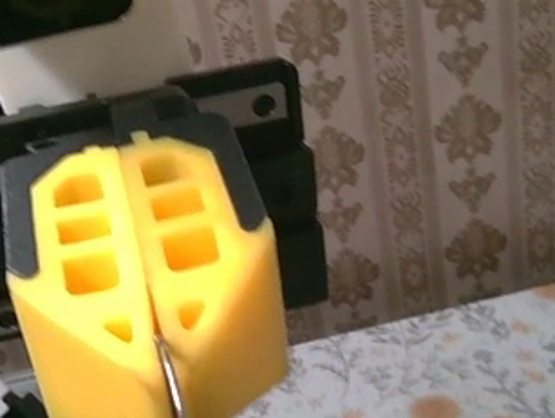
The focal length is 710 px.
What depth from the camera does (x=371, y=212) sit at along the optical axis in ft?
2.52

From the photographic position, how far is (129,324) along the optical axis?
118mm

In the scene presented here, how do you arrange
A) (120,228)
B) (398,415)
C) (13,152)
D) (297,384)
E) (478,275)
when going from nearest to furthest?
(120,228) → (13,152) → (398,415) → (297,384) → (478,275)

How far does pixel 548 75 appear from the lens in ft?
2.47

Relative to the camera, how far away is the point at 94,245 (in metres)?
0.13

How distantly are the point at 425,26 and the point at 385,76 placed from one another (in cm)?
5.8

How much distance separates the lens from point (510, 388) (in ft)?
2.00

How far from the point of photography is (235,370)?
122mm

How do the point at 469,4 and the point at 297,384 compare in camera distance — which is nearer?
the point at 297,384

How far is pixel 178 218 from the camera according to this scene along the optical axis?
13.6cm

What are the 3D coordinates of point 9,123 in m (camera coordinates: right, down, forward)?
(-0.064, -0.021, 0.164)

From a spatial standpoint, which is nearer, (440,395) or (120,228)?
(120,228)

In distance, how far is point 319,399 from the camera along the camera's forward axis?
2.069 ft

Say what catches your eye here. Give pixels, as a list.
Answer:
- ring (174, 397)

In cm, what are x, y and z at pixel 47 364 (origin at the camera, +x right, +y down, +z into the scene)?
(-4.2, 2.8, 12.3)

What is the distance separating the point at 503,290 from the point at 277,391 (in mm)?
318

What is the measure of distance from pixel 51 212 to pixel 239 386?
0.05m

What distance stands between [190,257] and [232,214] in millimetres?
12
